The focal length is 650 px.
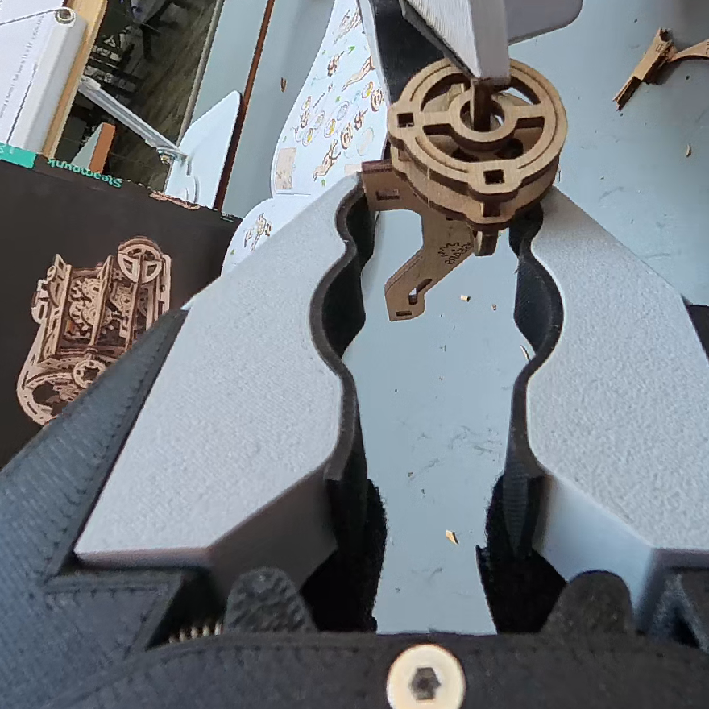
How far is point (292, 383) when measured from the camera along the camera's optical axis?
86 millimetres

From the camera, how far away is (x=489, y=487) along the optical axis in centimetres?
21.3

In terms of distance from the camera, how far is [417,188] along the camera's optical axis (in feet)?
0.35

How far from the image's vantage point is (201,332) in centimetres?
9.5

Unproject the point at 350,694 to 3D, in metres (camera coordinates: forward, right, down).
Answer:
(0.056, 0.001, 0.025)

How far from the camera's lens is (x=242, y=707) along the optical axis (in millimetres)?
57

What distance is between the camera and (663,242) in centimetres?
16.8

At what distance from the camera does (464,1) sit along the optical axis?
9.8 cm

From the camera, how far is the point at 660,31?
0.570 ft

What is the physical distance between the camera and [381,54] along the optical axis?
14.2 centimetres
